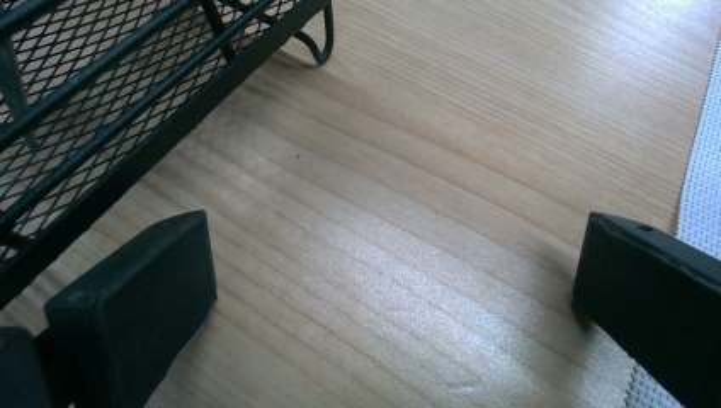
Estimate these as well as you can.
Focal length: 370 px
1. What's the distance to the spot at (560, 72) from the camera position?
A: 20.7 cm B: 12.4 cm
B
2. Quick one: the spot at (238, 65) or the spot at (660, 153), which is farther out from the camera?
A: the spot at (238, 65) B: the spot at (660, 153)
B
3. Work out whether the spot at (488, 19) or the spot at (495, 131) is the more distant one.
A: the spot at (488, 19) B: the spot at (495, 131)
A
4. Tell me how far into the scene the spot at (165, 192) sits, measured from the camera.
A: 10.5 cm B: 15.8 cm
A
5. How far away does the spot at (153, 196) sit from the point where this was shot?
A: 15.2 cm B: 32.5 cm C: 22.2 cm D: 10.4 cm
D
